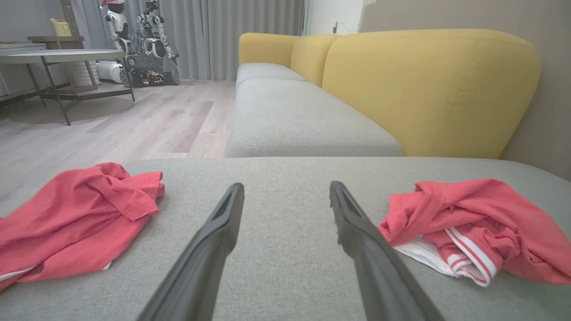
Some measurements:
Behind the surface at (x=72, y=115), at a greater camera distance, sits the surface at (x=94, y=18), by 114cm.
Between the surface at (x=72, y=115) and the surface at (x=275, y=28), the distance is 284cm.
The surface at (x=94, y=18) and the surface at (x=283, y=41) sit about 267cm from each other.
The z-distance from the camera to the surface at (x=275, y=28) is 330cm.
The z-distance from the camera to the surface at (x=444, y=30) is 66cm.
